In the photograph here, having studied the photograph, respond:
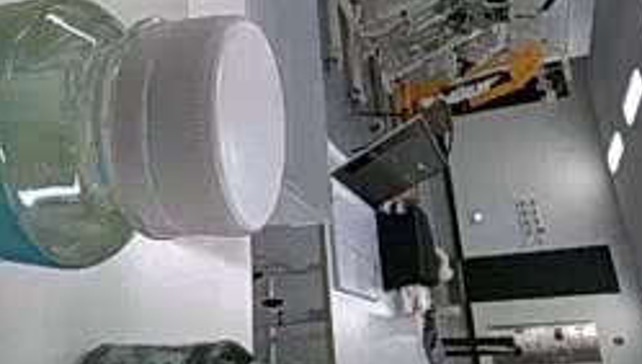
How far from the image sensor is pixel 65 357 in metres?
0.295

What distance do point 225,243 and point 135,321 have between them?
143 millimetres

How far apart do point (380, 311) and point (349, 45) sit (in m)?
3.545

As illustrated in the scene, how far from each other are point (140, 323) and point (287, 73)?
302mm

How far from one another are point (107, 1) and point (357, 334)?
1033 millimetres

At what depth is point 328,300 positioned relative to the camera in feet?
3.680

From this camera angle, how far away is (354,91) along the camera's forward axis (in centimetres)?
464.6

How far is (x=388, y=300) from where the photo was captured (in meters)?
1.530

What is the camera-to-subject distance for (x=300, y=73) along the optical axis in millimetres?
566

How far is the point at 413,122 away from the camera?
3.942 feet

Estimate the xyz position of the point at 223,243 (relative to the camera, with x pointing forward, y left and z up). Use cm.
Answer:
(49.0, 8.7, -5.4)

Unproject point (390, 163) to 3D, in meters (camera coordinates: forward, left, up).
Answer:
(1.312, -0.152, 0.043)

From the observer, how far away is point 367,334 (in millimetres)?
1320

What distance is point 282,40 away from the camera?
58.3 centimetres

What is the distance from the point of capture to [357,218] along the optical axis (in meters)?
1.357

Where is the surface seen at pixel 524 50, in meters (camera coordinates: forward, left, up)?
(6.123, -2.103, 1.394)
